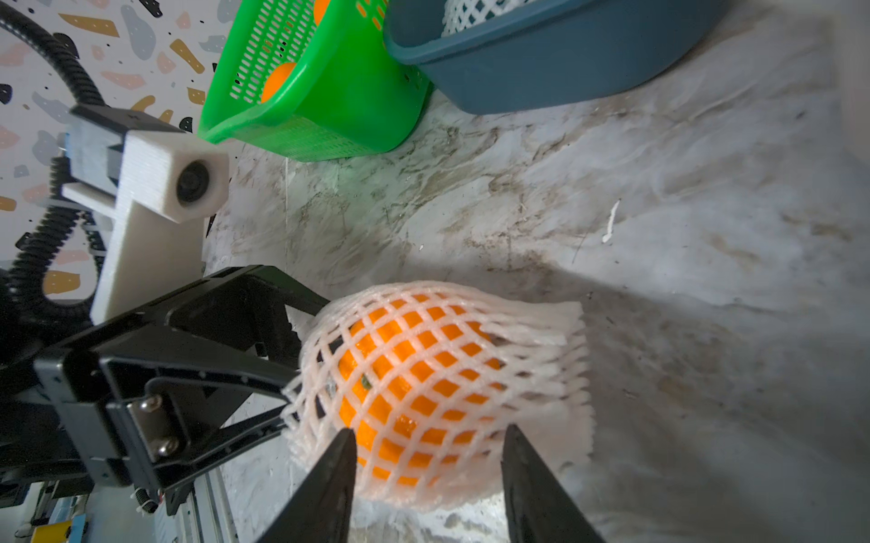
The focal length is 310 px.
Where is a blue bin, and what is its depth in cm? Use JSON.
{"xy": [560, 51], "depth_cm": 13.0}
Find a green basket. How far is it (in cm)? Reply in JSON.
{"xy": [345, 106], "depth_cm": 19.7}
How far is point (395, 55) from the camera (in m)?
0.160
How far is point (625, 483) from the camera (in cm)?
11.0
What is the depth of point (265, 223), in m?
0.393
